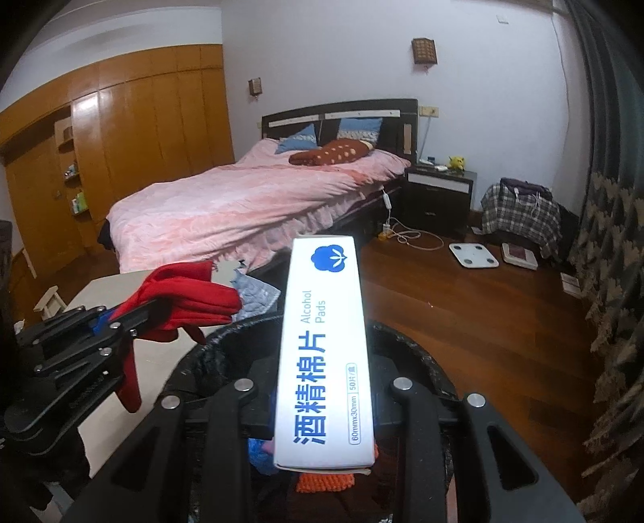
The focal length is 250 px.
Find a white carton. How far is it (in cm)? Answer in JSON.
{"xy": [323, 414], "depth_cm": 6.9}
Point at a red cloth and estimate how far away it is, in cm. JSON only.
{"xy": [202, 302], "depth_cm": 15.5}
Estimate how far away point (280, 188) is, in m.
1.08
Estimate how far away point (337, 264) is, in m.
0.11
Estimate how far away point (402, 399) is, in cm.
7.1
